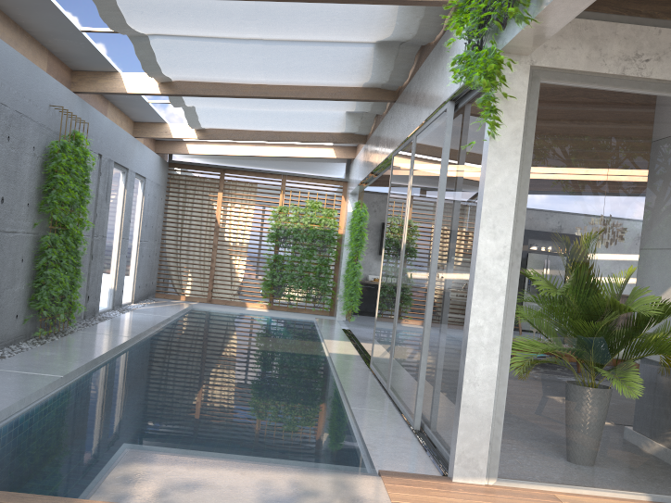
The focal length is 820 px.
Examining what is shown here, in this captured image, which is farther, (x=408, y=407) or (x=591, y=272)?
(x=408, y=407)

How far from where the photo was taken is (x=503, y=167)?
5.21 metres

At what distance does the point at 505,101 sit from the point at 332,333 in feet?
32.0

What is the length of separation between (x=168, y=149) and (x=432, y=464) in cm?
1267

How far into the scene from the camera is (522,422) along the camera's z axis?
5.28 metres

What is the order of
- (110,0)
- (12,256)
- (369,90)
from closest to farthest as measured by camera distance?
(110,0)
(12,256)
(369,90)

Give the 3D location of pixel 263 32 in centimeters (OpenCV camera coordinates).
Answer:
(-68, -206, 776)

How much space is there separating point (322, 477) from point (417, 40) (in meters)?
4.73

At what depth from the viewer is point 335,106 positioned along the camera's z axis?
11858mm

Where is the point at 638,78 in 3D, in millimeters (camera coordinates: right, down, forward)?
(1899, -1089, 5275)

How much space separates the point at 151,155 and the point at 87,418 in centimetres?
1070

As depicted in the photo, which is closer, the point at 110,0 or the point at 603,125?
the point at 603,125

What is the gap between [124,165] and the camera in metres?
13.8

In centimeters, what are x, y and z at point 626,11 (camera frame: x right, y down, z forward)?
(184, -152, 532)

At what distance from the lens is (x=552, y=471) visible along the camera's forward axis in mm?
5287

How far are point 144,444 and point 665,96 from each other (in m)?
4.12

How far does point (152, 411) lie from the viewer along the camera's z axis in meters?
6.65

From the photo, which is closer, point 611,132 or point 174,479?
point 174,479

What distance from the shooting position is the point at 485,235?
520 cm

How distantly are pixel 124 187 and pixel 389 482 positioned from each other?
10244 millimetres

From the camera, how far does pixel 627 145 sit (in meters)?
5.31

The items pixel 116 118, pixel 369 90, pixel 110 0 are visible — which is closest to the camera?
pixel 110 0

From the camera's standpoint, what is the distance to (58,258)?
948 centimetres
